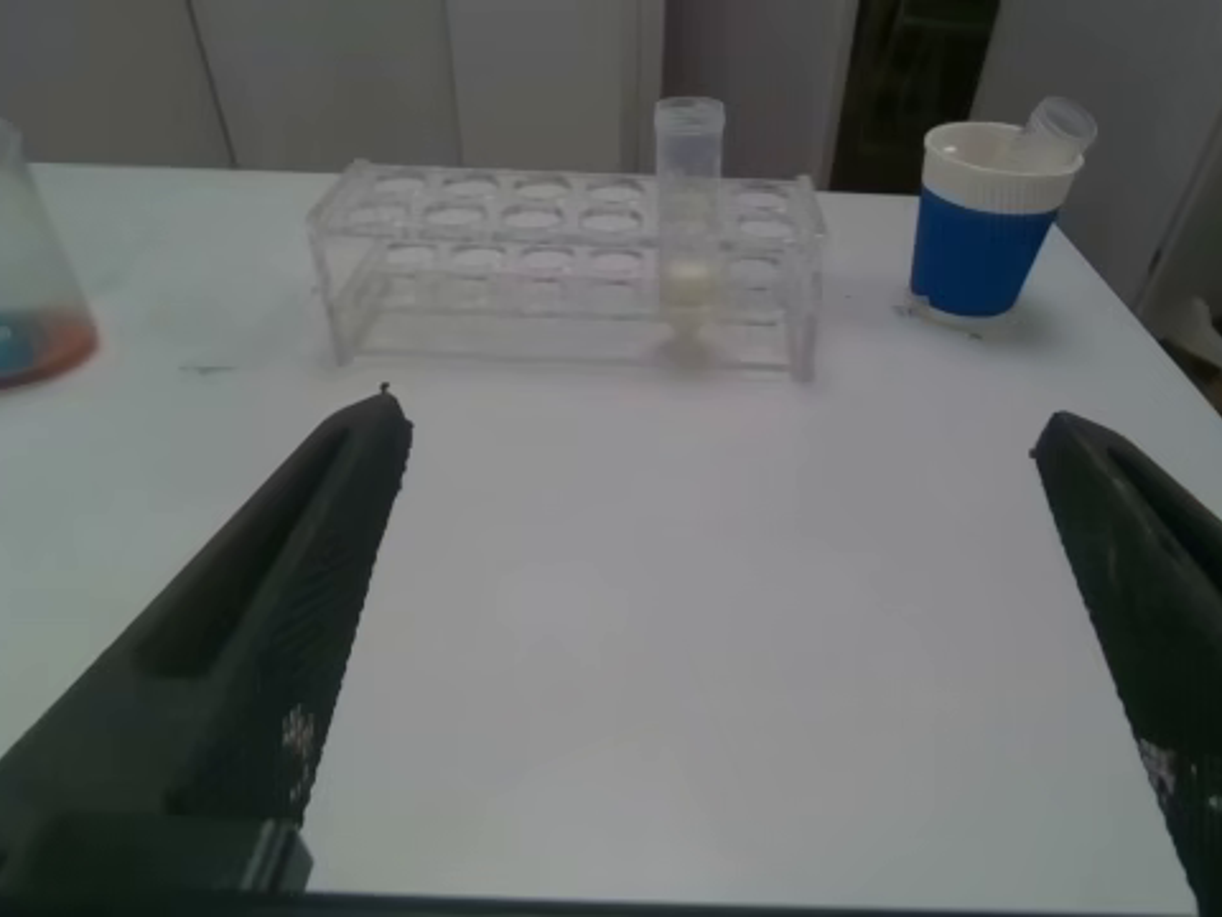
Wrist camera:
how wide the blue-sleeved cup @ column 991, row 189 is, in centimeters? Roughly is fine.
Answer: 7 centimeters
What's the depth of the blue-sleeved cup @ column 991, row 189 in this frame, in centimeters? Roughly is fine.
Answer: 40 centimeters
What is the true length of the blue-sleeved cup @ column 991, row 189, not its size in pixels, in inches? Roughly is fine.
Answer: 4 inches
